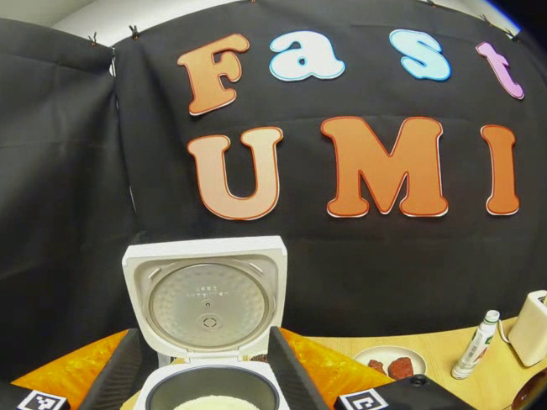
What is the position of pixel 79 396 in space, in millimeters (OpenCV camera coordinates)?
(-61, 77, 51)

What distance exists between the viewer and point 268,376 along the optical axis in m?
0.352

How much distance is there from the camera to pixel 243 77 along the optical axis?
0.808 m

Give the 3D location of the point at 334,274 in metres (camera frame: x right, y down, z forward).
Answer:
(0.196, 0.232, 0.785)

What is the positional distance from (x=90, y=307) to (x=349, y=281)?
2.733 feet

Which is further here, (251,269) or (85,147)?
(85,147)

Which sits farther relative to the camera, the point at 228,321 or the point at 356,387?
the point at 228,321

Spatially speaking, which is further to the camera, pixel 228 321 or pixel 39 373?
pixel 228 321

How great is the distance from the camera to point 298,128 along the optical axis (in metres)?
0.772

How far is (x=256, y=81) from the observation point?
31.39 inches

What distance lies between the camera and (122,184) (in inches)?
35.81

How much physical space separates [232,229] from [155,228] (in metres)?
0.328

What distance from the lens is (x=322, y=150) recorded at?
760 mm

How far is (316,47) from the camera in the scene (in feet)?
2.412

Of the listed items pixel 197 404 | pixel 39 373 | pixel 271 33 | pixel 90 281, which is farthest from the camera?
pixel 271 33

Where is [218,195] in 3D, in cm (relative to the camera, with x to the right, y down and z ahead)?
(-18.2, -3.7, 87.3)

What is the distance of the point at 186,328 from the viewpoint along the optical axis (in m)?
0.372

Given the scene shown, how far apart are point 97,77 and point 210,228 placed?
88.7cm

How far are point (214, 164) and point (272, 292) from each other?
607mm

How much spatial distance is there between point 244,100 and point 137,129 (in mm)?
466

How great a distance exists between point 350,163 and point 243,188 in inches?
13.56

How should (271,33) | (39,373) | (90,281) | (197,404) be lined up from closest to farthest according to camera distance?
(39,373) → (197,404) → (90,281) → (271,33)

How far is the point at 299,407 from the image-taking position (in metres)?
0.081
